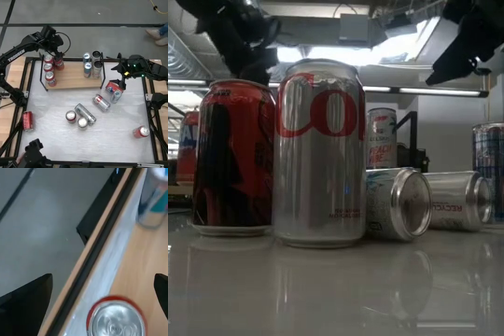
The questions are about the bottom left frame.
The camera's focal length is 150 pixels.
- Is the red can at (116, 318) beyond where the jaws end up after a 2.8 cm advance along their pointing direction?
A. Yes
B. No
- B.
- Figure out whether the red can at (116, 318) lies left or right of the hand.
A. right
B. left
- A.
